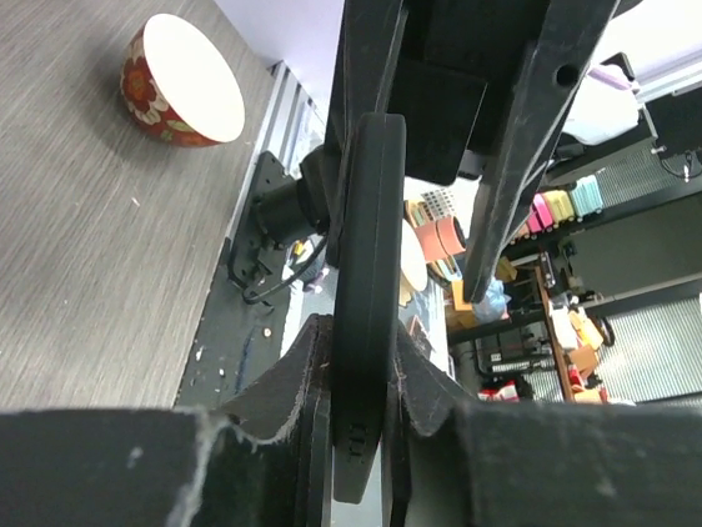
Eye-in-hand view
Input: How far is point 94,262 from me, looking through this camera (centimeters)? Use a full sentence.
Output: Seen from the camera, point 94,262 lies at a depth of 36.0 cm.
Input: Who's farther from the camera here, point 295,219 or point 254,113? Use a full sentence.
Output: Of point 295,219 and point 254,113, the one with the larger depth is point 254,113.
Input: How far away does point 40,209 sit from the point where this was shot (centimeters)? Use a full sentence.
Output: The range from the camera to point 40,209 is 33.7 cm.
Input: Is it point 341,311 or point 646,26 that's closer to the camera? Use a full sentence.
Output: Comparing how far point 341,311 and point 646,26 are from the camera, the nearer is point 341,311.
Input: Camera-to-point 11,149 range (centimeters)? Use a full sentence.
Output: From where the picture was taken, point 11,149 is about 33.3 cm away.
